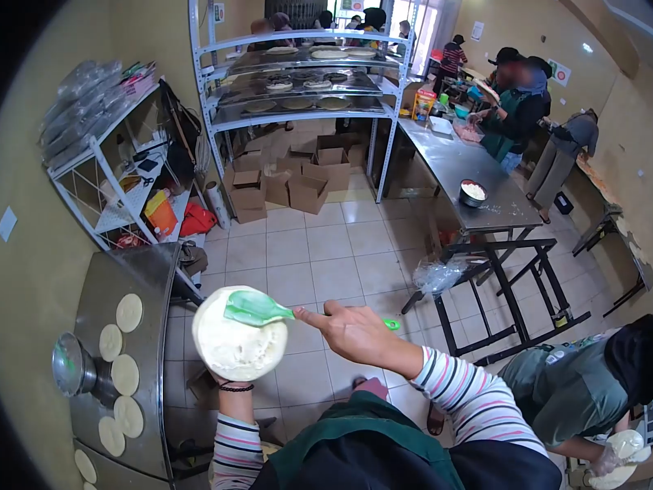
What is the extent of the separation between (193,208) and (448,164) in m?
1.600

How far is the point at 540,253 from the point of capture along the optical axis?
0.921 meters

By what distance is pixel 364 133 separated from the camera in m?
2.445

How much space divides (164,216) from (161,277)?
0.503 metres

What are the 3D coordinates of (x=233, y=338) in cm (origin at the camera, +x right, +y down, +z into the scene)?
(-14.8, 14.2, 35.2)

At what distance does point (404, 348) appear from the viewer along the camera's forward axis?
30.6 cm

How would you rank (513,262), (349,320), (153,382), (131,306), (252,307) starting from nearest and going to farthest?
(349,320) < (252,307) < (153,382) < (131,306) < (513,262)

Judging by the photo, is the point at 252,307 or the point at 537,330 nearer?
the point at 252,307

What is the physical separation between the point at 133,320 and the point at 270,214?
1.307 metres

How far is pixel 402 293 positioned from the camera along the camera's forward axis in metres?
1.519

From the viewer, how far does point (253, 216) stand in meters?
1.799

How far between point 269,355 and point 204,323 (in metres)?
0.113

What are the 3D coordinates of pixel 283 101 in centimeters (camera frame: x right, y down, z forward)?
(-28.9, -89.5, 136.9)

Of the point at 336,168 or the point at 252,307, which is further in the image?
the point at 336,168

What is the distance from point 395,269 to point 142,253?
1.451 m

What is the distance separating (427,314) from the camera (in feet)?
4.674

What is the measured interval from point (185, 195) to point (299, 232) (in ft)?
2.776

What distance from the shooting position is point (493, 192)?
1060mm

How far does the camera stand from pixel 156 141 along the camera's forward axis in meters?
1.093

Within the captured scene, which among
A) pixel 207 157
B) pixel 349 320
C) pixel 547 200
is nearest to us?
pixel 349 320

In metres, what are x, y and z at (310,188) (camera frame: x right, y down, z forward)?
(-0.120, -0.411, 1.799)

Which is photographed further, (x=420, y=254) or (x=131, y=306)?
(x=420, y=254)

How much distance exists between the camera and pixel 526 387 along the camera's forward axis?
44.6 cm
